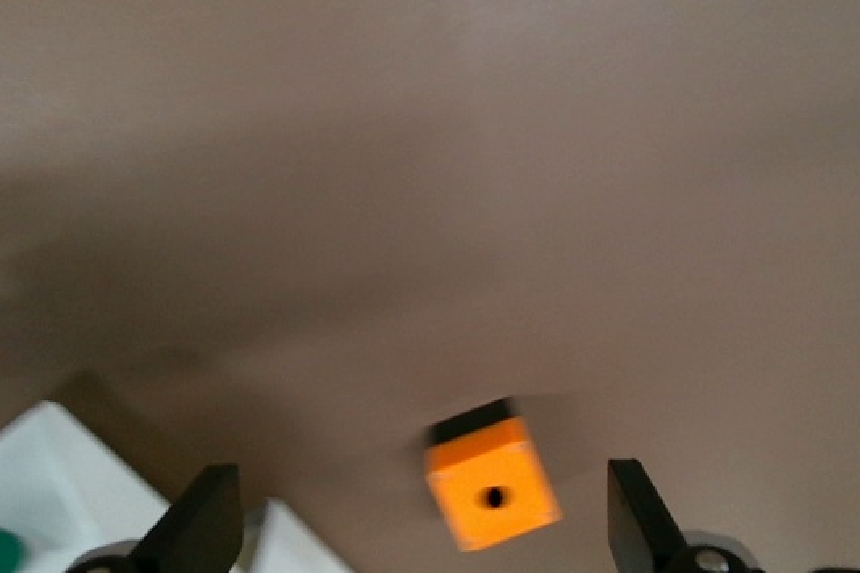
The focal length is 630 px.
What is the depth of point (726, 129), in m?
0.457
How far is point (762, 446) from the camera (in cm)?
54.3
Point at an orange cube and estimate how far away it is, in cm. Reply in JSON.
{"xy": [484, 473], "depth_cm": 45.4}
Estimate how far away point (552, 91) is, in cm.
43.8
